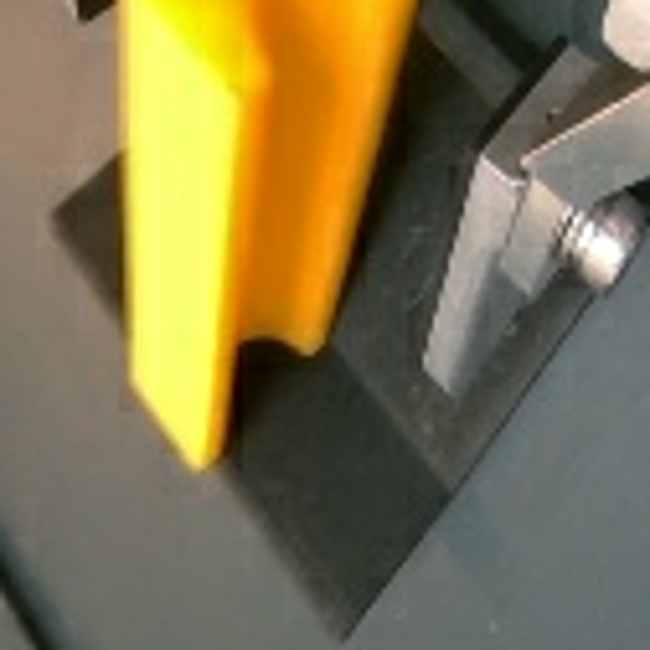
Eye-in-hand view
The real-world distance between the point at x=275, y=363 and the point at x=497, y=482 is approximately 6.2 cm.
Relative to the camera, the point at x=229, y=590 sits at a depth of 25.8 cm.
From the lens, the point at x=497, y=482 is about 21.5 cm away.
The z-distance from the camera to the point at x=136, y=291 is 17.6 cm.
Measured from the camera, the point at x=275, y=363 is 21.9 cm away.
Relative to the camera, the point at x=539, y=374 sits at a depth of 20.4 cm.
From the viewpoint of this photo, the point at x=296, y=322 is 20.9 cm away.
